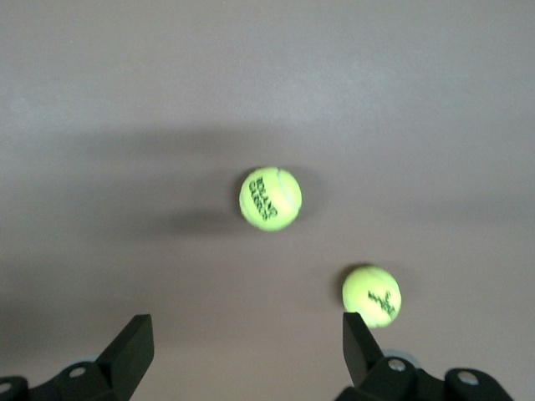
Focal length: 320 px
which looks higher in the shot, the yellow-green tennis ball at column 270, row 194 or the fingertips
the yellow-green tennis ball at column 270, row 194
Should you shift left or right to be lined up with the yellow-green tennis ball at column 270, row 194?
right
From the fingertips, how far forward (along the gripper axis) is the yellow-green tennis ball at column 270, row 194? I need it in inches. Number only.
6.8
